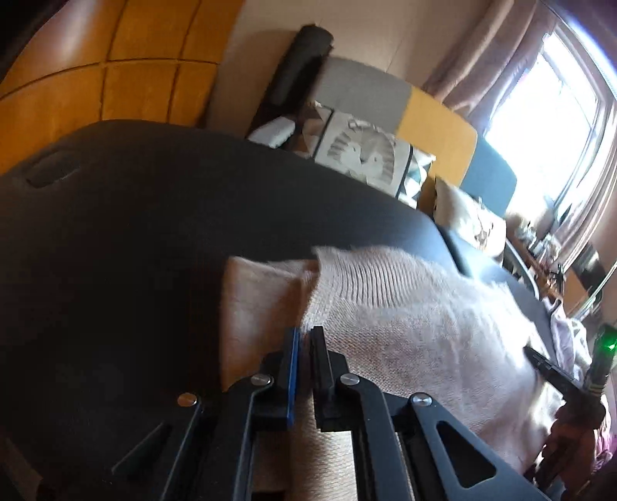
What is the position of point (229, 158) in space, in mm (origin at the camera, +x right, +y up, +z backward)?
(-114, 171, -324)

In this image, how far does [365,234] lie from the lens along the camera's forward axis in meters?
0.29

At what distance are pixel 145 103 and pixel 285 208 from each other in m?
0.81

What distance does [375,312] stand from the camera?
0.536 feet

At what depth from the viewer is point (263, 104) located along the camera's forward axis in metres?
0.84

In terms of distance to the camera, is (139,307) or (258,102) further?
(258,102)

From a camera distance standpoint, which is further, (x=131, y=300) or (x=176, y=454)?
(x=131, y=300)

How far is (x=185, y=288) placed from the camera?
0.16m

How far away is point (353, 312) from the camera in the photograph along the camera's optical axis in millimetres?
158

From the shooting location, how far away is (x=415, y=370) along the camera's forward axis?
0.14m

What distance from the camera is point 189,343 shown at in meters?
0.13

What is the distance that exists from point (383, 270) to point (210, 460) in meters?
0.19

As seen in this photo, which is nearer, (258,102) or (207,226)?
(207,226)

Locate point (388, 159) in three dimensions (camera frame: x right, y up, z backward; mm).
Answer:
(306, 395, -747)

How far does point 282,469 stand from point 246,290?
109 mm

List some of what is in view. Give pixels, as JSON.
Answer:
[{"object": "pale crumpled garment", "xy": [567, 335]}]

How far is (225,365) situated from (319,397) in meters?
0.06

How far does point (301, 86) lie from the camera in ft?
2.54
